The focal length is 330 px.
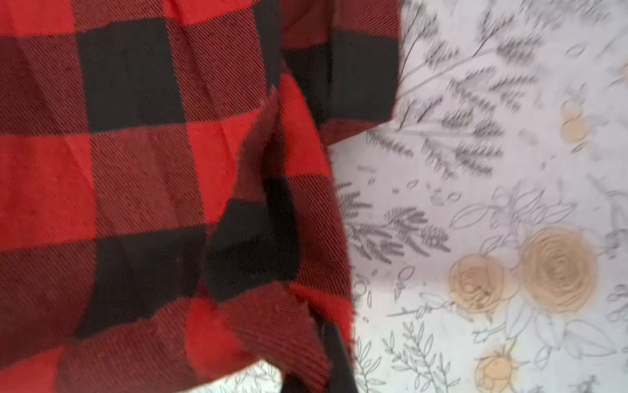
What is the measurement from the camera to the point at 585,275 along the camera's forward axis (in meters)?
0.163

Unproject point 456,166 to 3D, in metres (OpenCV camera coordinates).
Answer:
(0.072, -0.015, 0.162)

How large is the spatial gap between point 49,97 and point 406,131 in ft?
0.551

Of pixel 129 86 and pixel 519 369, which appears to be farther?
pixel 519 369

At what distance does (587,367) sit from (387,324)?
0.322ft

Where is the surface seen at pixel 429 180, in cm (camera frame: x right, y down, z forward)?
(5.8, -0.8, 16.2)

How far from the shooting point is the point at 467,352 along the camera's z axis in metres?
0.164

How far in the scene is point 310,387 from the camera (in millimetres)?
74

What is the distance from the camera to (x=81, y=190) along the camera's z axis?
14.7cm

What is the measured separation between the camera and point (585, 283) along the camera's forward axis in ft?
0.535

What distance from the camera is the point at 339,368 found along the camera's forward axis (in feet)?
0.259

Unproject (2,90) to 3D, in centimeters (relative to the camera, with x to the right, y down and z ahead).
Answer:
(-14.0, -4.5, 14.5)

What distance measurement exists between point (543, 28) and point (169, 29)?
18.7cm

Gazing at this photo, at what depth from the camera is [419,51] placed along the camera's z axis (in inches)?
6.29

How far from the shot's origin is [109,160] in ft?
0.479

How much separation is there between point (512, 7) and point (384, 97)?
0.083 meters

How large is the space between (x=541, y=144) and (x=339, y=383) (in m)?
0.153

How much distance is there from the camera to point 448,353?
165 mm

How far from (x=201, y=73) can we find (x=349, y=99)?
0.069 metres
